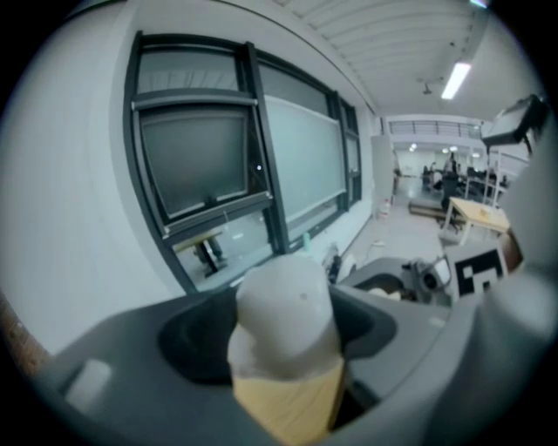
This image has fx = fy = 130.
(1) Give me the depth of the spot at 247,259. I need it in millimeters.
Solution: 1453 mm
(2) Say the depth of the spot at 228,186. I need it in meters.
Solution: 1.17 m
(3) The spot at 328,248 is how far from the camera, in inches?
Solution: 57 in
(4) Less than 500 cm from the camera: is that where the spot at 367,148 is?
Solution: yes
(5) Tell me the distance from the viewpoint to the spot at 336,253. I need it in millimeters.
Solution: 1353 mm
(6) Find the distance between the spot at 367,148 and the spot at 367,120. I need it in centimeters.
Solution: 63 cm
